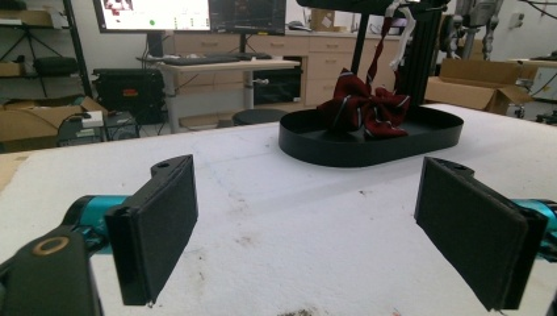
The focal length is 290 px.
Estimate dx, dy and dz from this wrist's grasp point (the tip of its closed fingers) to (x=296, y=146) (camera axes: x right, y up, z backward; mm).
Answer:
(11, 21, -227)

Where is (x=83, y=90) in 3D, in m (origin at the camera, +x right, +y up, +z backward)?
(-1.726, 0.600, -2.500)

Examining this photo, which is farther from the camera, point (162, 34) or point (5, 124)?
point (5, 124)

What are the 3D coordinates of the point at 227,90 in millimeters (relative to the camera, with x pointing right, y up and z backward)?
(-360, 480, -2019)

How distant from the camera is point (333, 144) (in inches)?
12.51

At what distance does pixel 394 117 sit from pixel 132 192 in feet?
1.20

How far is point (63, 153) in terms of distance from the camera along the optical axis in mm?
349

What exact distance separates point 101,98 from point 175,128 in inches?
43.36

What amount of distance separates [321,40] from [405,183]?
2.35 m

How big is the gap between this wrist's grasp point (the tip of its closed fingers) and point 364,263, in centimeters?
10.8

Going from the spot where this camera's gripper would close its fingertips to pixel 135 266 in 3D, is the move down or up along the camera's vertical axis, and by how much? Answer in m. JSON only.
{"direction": "down", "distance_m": 0.017}

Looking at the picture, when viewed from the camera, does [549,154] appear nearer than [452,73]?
Yes

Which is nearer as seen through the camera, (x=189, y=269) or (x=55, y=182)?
(x=189, y=269)

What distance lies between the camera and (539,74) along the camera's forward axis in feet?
6.12

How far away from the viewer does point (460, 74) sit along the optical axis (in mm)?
1775

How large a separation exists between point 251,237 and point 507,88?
2.01m

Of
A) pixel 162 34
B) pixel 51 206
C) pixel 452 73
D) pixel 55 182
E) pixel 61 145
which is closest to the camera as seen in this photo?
pixel 51 206

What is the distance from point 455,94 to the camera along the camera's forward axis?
1655mm

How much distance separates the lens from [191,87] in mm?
2496

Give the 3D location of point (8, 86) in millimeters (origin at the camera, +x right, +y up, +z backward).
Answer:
(-2238, 595, -2348)

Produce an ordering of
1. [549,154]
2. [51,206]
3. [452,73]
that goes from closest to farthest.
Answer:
[51,206] → [549,154] → [452,73]

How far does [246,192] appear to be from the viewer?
27.1 centimetres

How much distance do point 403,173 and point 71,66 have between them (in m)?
2.78

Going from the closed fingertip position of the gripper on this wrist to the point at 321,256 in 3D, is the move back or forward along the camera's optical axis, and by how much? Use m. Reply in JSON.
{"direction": "forward", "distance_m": 0.081}

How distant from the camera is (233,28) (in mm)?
1813

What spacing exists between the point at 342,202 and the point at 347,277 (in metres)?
0.09

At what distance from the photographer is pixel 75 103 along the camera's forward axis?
83.74 inches
